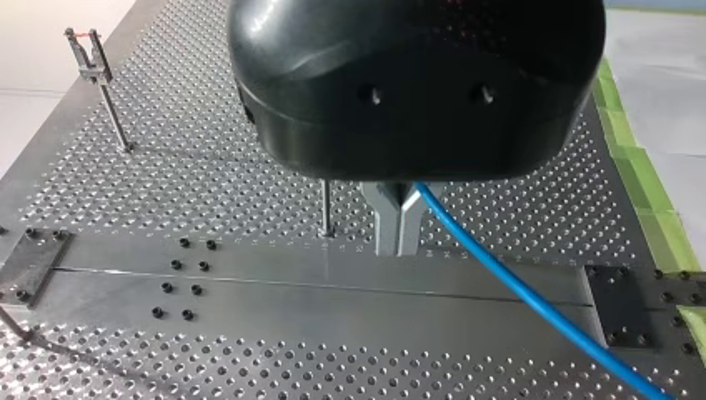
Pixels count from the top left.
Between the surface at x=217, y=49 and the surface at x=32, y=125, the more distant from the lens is the surface at x=32, y=125.
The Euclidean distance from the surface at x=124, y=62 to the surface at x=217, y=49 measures 14.8 centimeters.
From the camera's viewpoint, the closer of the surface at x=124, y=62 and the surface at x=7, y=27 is the surface at x=124, y=62.
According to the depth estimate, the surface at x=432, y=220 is 61.0 centimeters from the camera.
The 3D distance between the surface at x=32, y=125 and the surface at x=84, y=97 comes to 124.2 centimeters.
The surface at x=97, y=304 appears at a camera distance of 52.1 centimeters.
